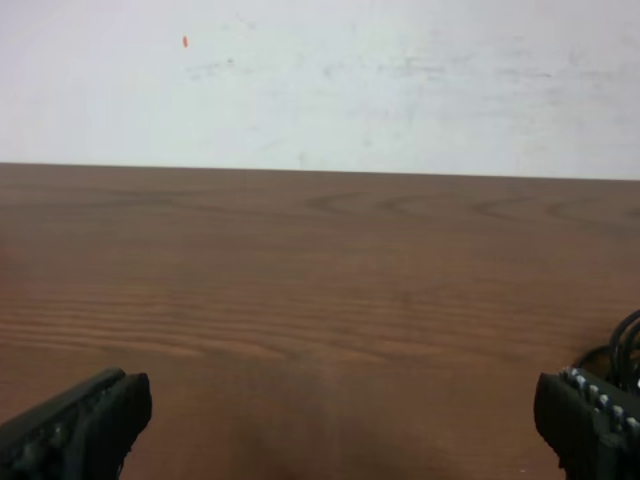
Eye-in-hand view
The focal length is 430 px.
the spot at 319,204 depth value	0.525 meters
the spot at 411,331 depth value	0.339 meters
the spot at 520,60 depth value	0.524 meters
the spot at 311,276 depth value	0.401 meters
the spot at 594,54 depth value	0.514 meters
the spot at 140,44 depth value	0.548 meters
